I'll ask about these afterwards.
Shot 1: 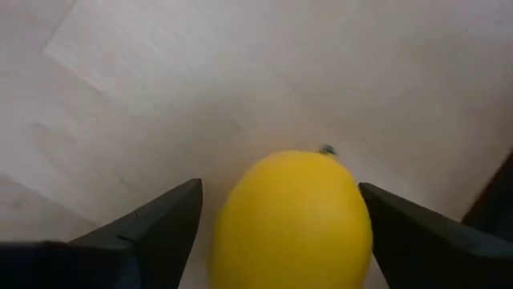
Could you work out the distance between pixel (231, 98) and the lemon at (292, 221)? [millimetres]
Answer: 61 mm
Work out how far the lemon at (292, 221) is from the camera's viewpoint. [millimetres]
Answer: 73 mm
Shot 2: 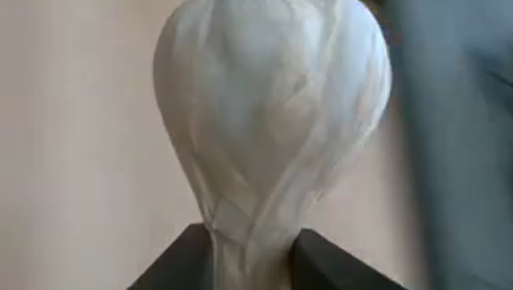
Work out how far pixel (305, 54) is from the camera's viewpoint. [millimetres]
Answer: 95 mm
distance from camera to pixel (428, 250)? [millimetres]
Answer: 436 mm
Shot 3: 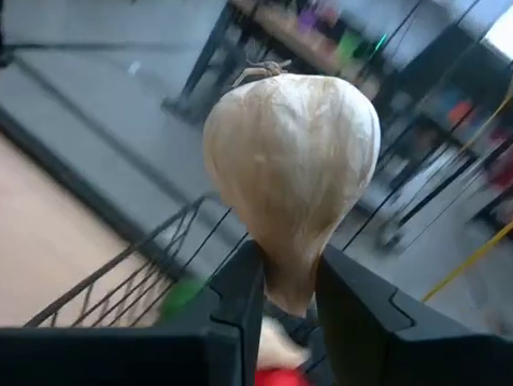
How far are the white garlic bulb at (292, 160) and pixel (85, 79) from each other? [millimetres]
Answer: 2440 mm
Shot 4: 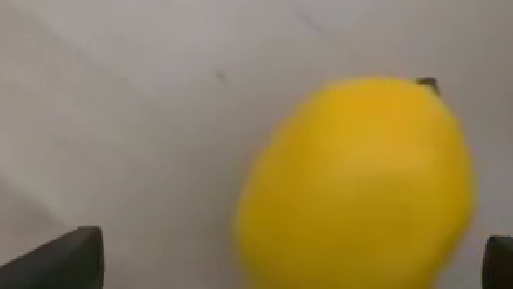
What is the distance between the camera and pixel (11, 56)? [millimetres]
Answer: 173 mm
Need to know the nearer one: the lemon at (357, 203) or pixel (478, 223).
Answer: the lemon at (357, 203)
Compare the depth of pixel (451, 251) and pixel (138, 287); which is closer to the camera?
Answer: pixel (451, 251)
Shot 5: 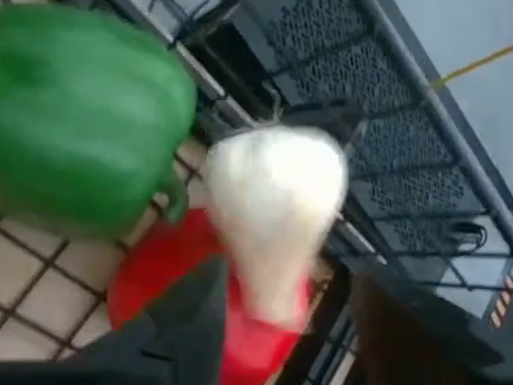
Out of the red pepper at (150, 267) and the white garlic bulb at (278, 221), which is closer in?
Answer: the white garlic bulb
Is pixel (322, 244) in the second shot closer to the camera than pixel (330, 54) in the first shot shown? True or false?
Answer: true
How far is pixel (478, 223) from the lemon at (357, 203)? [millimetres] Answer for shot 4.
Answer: 66 mm
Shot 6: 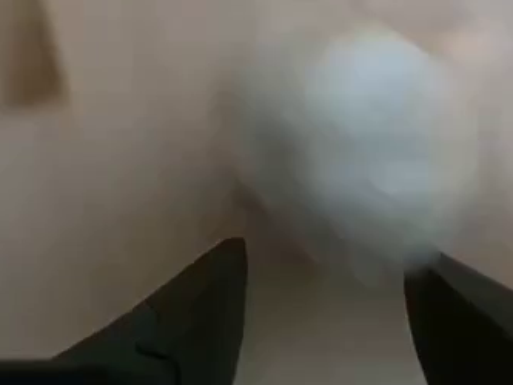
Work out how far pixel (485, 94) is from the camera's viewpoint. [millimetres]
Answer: 112 mm
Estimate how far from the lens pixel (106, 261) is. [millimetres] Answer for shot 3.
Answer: 373 mm
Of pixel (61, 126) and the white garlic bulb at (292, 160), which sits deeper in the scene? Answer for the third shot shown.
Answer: pixel (61, 126)
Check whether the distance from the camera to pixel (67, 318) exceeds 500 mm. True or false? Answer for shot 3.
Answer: false
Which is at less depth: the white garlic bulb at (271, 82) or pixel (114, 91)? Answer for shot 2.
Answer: the white garlic bulb at (271, 82)
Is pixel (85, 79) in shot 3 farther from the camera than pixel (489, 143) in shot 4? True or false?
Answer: true
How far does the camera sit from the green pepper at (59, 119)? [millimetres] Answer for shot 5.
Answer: 119 mm
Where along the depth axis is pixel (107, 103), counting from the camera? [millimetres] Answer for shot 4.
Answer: 173 mm
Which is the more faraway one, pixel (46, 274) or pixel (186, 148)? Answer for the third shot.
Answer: pixel (186, 148)
